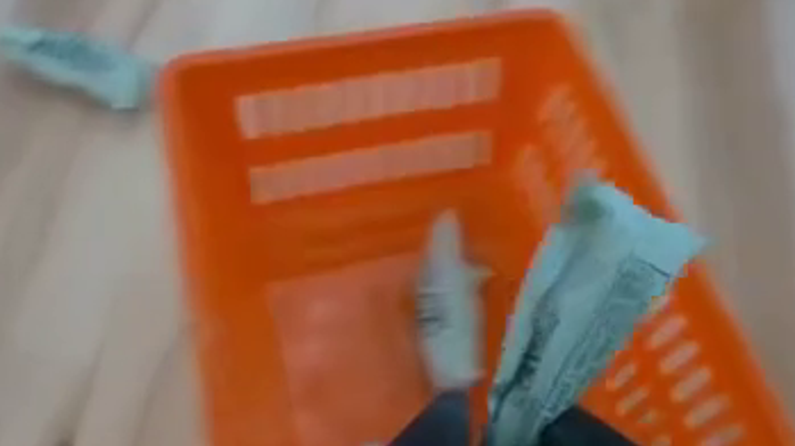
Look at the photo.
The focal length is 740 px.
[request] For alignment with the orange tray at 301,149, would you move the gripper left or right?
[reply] My answer: left.
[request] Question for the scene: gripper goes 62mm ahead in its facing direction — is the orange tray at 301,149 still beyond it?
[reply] Yes
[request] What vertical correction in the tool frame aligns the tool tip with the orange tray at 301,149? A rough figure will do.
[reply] Go 22mm up.
